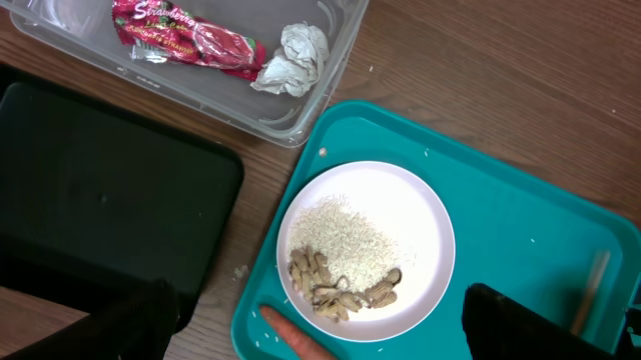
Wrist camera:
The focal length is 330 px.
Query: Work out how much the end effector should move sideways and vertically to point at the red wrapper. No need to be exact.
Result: left 141 mm, then up 62 mm
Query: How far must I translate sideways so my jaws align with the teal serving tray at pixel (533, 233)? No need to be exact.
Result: right 244 mm
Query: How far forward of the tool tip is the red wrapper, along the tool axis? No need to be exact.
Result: about 264 mm
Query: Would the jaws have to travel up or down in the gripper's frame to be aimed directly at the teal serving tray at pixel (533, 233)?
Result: down
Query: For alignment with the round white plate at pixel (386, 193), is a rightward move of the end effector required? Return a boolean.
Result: true
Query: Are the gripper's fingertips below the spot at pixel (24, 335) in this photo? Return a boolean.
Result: false
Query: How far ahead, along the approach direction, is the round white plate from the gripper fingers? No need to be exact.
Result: about 238 mm
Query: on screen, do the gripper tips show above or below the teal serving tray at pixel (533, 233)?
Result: below
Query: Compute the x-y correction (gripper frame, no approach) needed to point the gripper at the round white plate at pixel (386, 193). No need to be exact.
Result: right 69 mm, then down 94 mm
